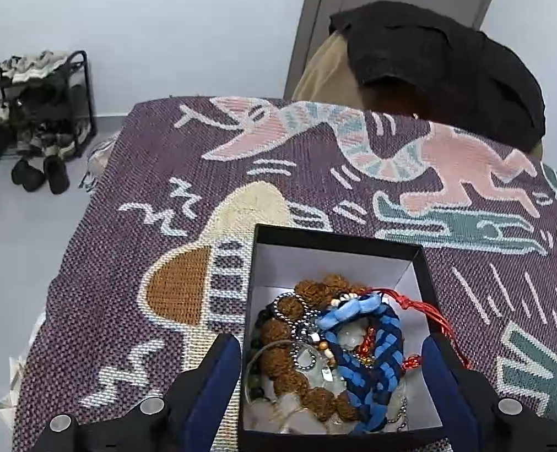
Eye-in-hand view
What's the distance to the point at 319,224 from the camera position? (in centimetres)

I'd say 28.0 cm.

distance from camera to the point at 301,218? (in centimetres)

28.3 cm.

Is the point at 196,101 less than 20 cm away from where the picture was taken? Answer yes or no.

No.

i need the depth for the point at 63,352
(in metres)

About 0.164 m.

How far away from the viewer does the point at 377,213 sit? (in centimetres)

Depth: 30.3 cm.

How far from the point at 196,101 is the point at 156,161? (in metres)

Close to 0.096 m.

